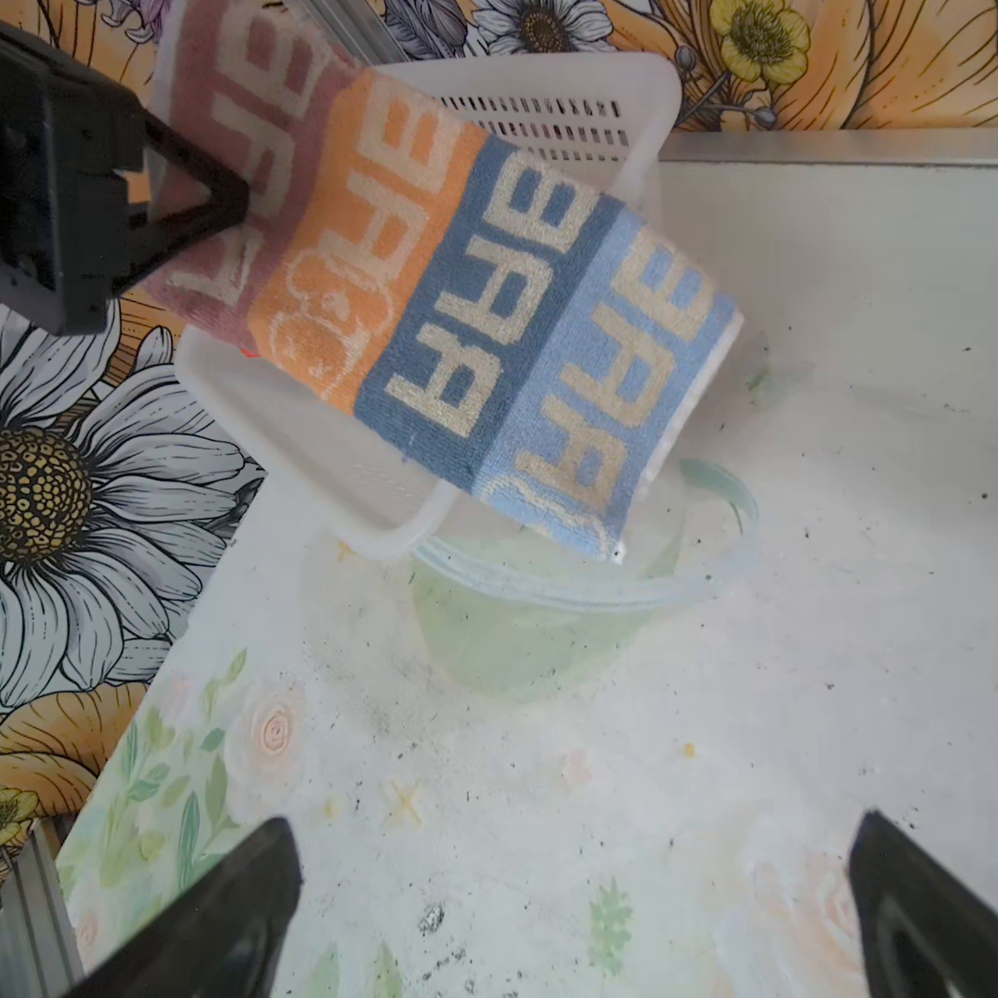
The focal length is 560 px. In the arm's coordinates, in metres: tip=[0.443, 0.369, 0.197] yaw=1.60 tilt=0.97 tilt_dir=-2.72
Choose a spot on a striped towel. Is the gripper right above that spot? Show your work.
Striped towel: at (481, 285)
Where the gripper would land: (772, 803)
Error right in the image ≈ -0.070 m
Error up in the image ≈ 0.194 m
Image right, in the arm's axes = (cos(yaw), sin(yaw)) = (cos(1.60), sin(1.60)) = (-0.029, 1.000)
Image up, in the arm's axes = (-sin(yaw), cos(yaw)) = (-1.000, -0.029)
Move = error right * image right + error up * image up = -0.070 * (-0.029, 1.000) + 0.194 * (-1.000, -0.029) = (-0.192, -0.076) m
Goal = tip + move = (0.443, 0.369) + (-0.192, -0.076) = (0.251, 0.293) m
Length of the move = sqrt((-0.192)^2 + (-0.076)^2) = 0.206 m
Lined up (within 0.02 m)? 0.206 >= 0.02, so no
